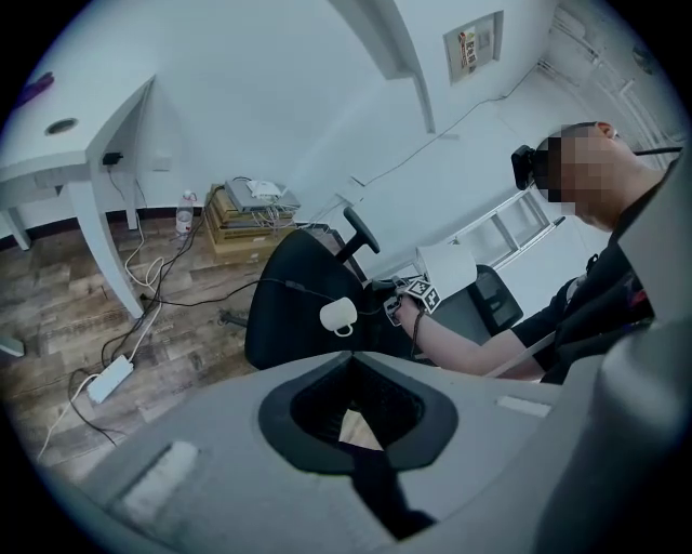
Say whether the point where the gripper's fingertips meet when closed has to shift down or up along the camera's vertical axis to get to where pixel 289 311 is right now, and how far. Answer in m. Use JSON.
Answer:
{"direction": "down", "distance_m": 0.052}

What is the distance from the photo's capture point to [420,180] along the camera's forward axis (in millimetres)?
1215

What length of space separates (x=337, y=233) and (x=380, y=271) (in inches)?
24.50

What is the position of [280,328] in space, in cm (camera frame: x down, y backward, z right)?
(14.0, -37.0, -16.5)

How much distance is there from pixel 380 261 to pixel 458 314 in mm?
964

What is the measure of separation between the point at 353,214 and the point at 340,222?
113.4 cm

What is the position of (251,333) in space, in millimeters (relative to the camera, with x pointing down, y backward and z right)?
(140, -320, -215)

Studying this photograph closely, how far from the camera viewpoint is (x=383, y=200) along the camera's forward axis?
54.73 inches

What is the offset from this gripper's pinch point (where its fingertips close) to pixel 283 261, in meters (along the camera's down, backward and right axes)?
(-0.084, -0.369, -0.204)

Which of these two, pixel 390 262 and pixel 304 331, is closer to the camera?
pixel 304 331

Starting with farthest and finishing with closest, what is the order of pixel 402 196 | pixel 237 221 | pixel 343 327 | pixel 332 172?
pixel 402 196 > pixel 332 172 > pixel 237 221 > pixel 343 327

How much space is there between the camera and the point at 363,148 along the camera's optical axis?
1013 mm

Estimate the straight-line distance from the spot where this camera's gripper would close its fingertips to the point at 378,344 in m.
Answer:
0.649

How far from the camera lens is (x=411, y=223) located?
134.8 centimetres

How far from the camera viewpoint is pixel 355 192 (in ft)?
4.528

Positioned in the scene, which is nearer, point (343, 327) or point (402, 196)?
point (343, 327)

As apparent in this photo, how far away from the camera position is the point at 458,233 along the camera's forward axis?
3.439 feet

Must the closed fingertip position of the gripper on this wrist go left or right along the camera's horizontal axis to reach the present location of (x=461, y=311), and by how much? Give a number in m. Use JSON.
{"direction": "right", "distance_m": 0.533}

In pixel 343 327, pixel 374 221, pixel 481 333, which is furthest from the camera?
pixel 374 221

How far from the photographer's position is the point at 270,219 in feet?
2.774

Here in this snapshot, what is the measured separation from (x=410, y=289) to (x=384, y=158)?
1.176 metres

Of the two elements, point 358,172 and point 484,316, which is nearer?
point 484,316

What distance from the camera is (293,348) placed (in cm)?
36.9

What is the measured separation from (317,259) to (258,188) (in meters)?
0.550

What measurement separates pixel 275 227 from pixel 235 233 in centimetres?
24.3

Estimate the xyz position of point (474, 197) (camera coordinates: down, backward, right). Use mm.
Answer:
(-598, -1068, 1019)

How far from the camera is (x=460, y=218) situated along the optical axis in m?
1.157
